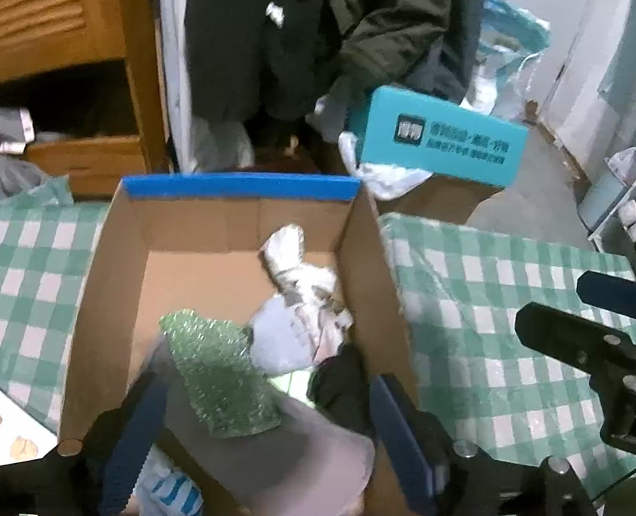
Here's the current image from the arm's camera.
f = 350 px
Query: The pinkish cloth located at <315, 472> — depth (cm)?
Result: Approx. 23.0 centimetres
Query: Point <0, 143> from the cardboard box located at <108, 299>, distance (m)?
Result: Approx. 0.784 metres
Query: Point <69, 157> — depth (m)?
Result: Approx. 0.691 metres
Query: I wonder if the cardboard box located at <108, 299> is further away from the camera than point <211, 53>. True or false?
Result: False
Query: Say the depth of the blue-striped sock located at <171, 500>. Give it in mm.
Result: Approx. 189 millimetres
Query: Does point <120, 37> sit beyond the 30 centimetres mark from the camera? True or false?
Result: True
